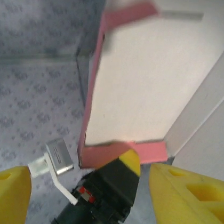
[request] How far is the little silver tag located at (x=59, y=155) beyond where the jaws currently end, along the gripper axis?
[reply] Around 13.3 centimetres forward.
[request] Does reaching the little silver tag located at (x=59, y=155) mean moving the hand left or right?
[reply] Left.
